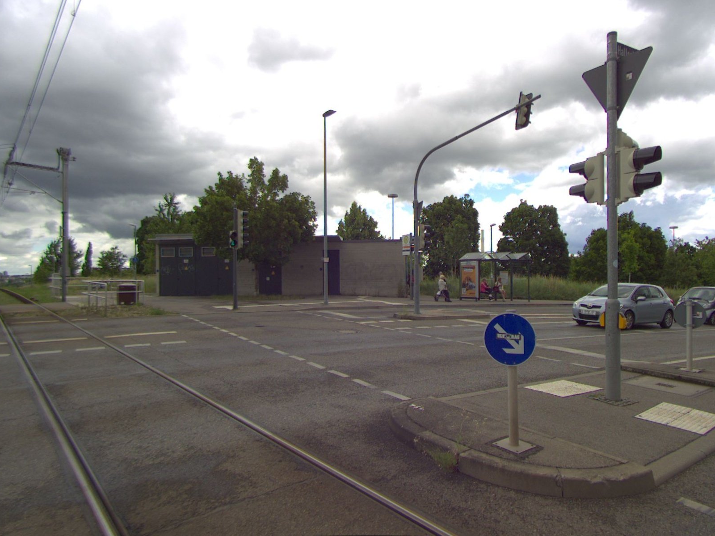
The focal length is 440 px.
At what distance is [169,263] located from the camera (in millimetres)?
29037

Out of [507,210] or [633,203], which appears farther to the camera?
[507,210]

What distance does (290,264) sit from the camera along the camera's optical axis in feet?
92.0

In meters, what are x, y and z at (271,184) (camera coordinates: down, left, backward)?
(-4.44, 4.73, -24.41)

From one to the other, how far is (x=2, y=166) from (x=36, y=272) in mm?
65737

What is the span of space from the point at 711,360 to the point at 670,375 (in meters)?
2.99

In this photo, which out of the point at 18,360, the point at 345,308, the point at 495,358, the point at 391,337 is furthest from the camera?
the point at 345,308

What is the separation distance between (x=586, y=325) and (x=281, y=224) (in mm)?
14623

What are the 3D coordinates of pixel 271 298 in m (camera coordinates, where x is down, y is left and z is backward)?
(1.55, 4.54, -23.40)

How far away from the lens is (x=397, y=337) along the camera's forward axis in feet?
35.6

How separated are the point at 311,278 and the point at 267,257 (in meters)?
4.83

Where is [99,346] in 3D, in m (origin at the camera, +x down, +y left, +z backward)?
(1.69, 5.76, -9.98)

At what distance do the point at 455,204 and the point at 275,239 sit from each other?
24301mm

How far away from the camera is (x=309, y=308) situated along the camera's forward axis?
17.7 metres

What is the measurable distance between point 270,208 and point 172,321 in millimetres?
9671

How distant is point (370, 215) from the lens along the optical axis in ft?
151

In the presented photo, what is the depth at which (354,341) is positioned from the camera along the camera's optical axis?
10.2 meters

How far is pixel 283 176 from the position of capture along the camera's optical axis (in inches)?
956

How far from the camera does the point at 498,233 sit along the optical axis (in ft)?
148

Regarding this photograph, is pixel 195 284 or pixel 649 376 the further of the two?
pixel 195 284

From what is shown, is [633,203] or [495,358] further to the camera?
[633,203]

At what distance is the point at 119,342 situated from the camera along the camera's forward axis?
1041cm

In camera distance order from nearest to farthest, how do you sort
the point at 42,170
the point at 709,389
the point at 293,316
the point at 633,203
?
the point at 633,203
the point at 709,389
the point at 293,316
the point at 42,170
